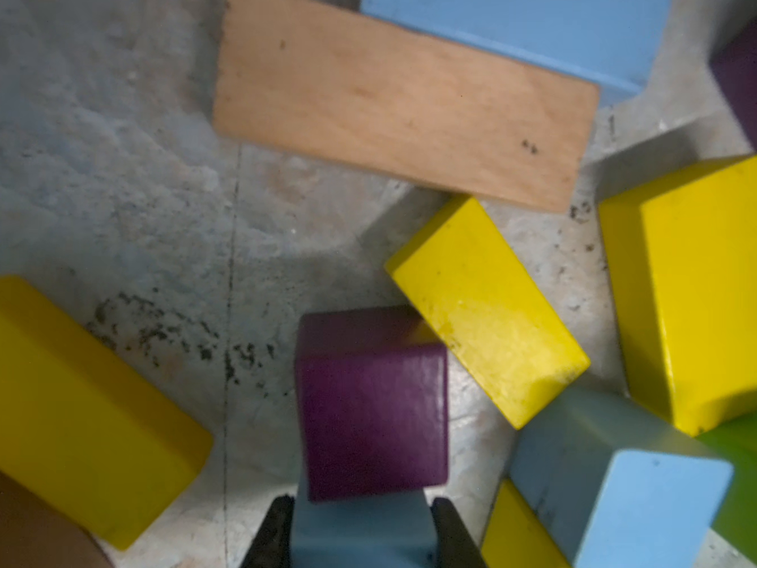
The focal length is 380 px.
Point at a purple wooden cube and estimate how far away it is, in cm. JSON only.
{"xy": [370, 354], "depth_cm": 7.1}
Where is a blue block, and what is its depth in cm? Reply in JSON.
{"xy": [622, 484], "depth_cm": 8.0}
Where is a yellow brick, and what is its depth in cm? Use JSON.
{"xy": [7, 374], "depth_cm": 7.9}
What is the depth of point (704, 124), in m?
0.096
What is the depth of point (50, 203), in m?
0.086
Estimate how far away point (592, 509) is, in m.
0.082
